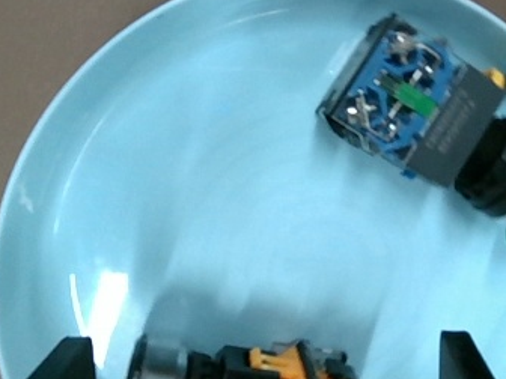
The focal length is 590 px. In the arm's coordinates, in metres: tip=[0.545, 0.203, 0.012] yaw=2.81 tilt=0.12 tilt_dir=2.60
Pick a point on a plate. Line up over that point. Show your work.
Plate: at (184, 202)
Spot straight below the gripper: (267, 316)
Offset right in the picture ≈ -0.024 m
Offset up in the picture ≈ 0.037 m
Picture right, in the arm's axes = (cos(yaw), sin(yaw)) = (cos(2.81), sin(2.81)) = (-0.946, 0.326)
Picture up, in the arm's axes = (-sin(yaw), cos(yaw)) = (-0.326, -0.946)
Move = offset right × picture right + offset up × picture up = -0.024 × (-0.946, 0.326) + 0.037 × (-0.326, -0.946) = (0.011, -0.043) m
Goal = tip + move = (0.545, 0.203) + (0.011, -0.043) = (0.556, 0.160) m
Length of the move = √(0.011² + (-0.043)²) = 0.044 m
Already lined up (within 0.02 m)? 0.044 ≥ 0.02, so no
